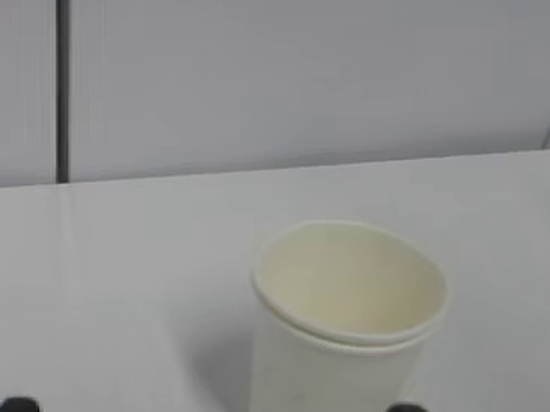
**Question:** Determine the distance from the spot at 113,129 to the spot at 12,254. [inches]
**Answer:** 4.6

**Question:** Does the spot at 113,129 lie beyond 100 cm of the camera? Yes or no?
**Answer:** No.

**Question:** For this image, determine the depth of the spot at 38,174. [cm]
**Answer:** 47.2

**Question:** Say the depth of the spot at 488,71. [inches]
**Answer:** 22.9

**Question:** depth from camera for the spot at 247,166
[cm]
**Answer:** 53.8

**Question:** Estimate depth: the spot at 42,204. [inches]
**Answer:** 17.8

